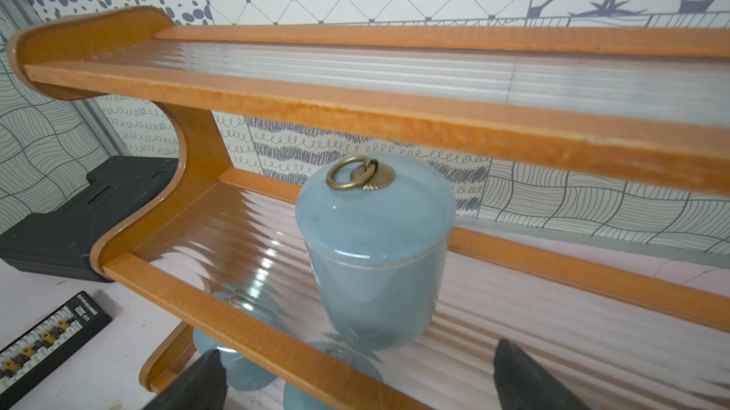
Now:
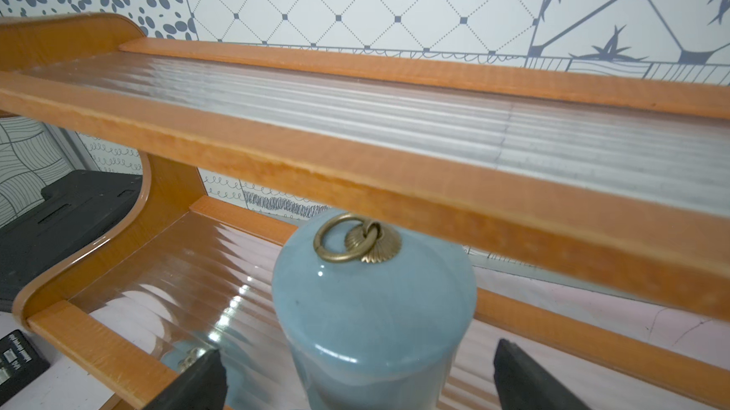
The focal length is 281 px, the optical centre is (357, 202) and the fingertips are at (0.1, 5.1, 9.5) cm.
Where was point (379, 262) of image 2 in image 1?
[377, 189]
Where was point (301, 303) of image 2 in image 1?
[318, 220]
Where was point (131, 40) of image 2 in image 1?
[163, 28]
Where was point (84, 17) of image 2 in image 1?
[126, 11]
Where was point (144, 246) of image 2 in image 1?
[184, 210]
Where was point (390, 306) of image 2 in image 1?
[386, 219]
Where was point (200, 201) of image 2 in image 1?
[227, 172]
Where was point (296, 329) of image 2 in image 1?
[316, 239]
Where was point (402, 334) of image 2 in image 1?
[395, 237]
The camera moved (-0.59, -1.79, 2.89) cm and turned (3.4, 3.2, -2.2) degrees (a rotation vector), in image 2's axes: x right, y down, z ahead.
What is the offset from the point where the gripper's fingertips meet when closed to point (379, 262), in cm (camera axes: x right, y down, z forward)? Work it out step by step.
In image 1: (377, 189)
Lens distortion: small, but non-square pixels can throw off triangulation
Depth ≈ 10.1 cm
Right of the camera ≈ 0.8 cm
Down from the camera ≈ 2.0 cm
Offset = (right, down, depth) − fingertips = (0.8, 2.0, 10.1) − (0.1, 5.1, 9.5) = (0.7, -3.1, 0.6) cm
If I closed now, would that point be between the fingertips? no
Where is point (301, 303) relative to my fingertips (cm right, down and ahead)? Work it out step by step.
In image 1: (318, 220)
Lens distortion: small
With the camera's turn undone = (318, 220) rotated by (-3.4, -3.2, 2.2) degrees = (301, 235)
Parallax in y = 235 − 303 = -68 px
Pixels from centre = 235 − 202 = 33 px
Depth = (focal length × move down − pixels from centre × move ahead) ÷ parallax = (281 × (-1.79) − 33 × 2.89) ÷ (-68) = (-502.99 − 95.37) ÷ (-68) = -598.36 ÷ (-68) = 8.8 cm
Right of the camera ≈ -1.8 cm
Down from the camera ≈ 3.0 cm
Offset = (right, down, depth) − fingertips = (-1.8, 3.0, 8.8) − (0.1, 5.1, 9.5) = (-1.9, -2.1, -0.7) cm
If I closed now, would that point be between the fingertips? no
